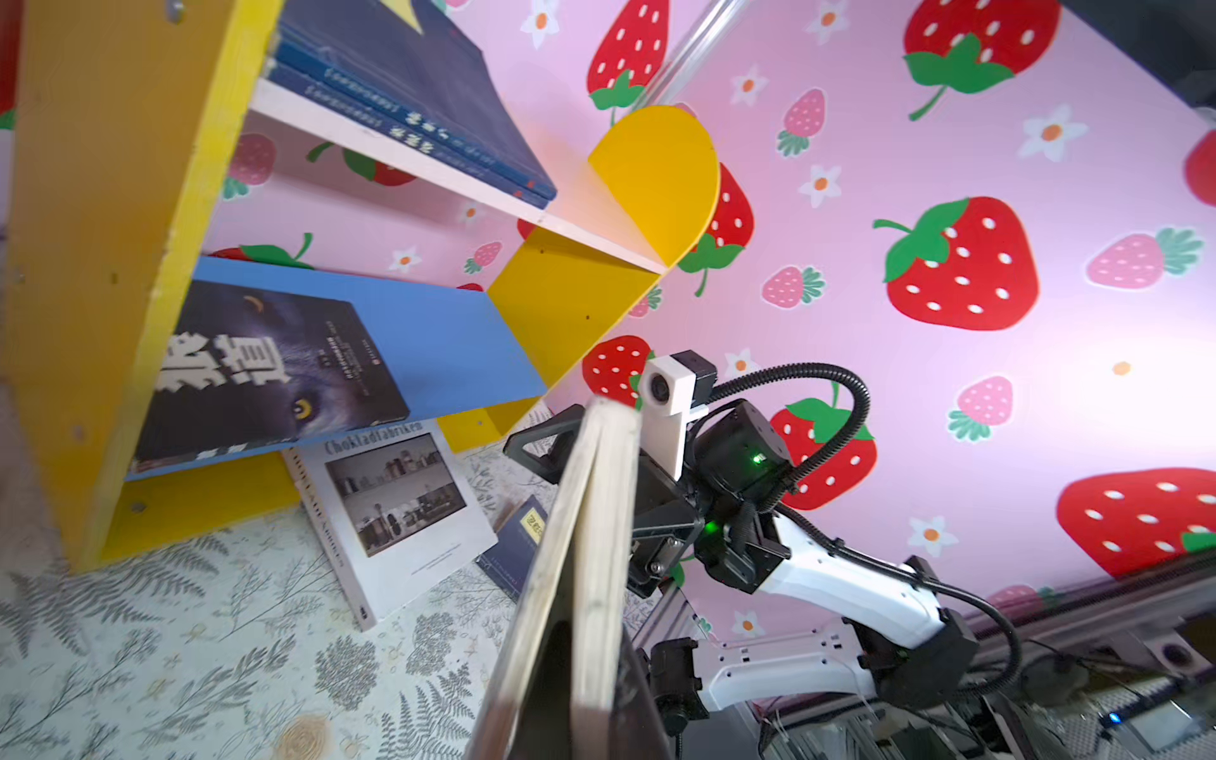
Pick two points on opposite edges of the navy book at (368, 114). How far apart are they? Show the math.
True size ≈ 17.0 cm
Edge pixels: (270, 68), (548, 200)
Size in pixels = √((548 - 270)² + (200 - 68)²) = 308 px
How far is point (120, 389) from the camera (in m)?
0.23
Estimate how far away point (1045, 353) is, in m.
0.58
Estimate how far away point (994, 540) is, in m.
0.63
